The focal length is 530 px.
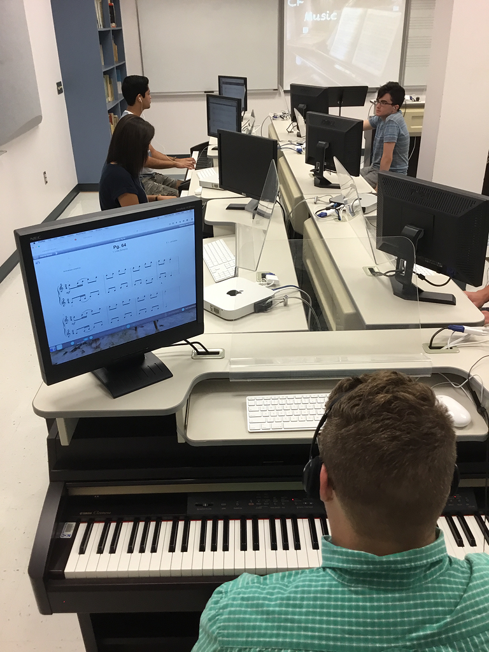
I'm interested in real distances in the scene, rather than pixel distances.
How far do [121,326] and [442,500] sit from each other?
0.90 metres

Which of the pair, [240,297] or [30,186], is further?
[30,186]

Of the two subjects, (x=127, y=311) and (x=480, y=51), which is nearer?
(x=127, y=311)

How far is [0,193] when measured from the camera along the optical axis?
4.10 metres

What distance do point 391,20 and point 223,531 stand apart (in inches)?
291

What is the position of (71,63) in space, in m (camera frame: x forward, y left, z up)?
(5.78, 1.87, 2.84)

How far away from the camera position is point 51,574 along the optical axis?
1.24 meters

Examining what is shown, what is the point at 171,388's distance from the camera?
137 centimetres

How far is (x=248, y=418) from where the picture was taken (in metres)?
1.37

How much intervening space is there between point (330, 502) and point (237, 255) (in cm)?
144

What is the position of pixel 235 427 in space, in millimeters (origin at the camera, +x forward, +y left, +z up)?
(1352, 23, -257)

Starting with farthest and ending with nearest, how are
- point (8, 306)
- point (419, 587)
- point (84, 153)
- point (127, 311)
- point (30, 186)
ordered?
point (84, 153) → point (30, 186) → point (8, 306) → point (127, 311) → point (419, 587)

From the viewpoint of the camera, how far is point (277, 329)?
181 centimetres

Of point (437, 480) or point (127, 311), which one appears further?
point (127, 311)

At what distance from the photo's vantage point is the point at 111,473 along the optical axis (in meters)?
1.38

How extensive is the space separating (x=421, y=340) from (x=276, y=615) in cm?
103

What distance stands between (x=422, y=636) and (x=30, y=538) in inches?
71.5

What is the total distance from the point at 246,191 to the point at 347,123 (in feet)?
2.67

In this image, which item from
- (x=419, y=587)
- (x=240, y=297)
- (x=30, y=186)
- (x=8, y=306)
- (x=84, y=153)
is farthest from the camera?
(x=84, y=153)

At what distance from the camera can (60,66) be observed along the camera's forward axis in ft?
18.9

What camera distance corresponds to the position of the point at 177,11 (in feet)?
22.1

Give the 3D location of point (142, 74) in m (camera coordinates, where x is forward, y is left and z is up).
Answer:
(7.12, 1.36, 3.36)

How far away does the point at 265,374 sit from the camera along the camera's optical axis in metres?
1.44
